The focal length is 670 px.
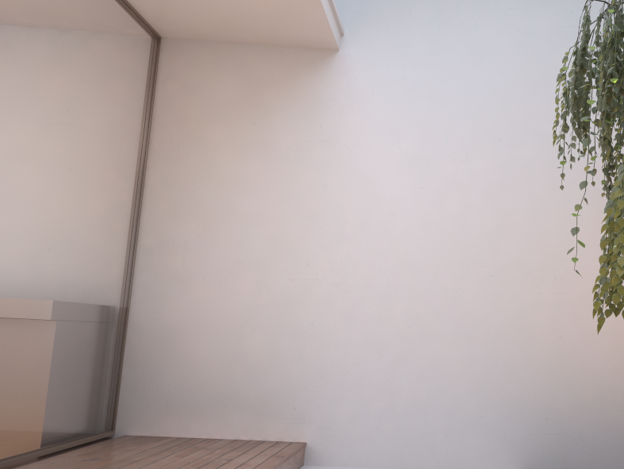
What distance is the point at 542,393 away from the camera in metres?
3.87

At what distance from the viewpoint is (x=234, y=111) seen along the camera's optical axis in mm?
4525

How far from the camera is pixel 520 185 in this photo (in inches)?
161

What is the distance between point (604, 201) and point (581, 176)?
0.22m

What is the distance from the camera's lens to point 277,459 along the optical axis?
3.57m

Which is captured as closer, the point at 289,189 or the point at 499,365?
the point at 499,365

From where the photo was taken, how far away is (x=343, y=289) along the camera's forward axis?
4216 mm

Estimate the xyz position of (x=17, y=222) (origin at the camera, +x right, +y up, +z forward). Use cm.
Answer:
(-126, 4, 342)

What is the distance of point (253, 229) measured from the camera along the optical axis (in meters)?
4.38

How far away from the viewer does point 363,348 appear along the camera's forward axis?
4.14m

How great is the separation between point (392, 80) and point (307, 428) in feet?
7.32

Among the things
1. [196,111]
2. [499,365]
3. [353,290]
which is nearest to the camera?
[499,365]

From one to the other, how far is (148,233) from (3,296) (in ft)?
4.05

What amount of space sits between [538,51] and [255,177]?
197 centimetres

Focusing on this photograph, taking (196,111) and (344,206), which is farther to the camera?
(196,111)

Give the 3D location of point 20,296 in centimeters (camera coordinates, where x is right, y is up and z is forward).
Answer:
(-127, -29, 346)

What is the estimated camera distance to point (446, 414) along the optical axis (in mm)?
3969

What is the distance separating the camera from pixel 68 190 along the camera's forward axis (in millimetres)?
3793

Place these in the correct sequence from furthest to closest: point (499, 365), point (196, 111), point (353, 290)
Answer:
point (196, 111), point (353, 290), point (499, 365)

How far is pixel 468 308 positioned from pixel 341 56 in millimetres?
1813

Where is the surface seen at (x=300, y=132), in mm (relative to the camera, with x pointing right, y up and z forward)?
(-67, 641, 4426)

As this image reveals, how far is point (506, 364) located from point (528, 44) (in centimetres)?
207

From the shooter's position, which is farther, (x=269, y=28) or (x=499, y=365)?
(x=269, y=28)
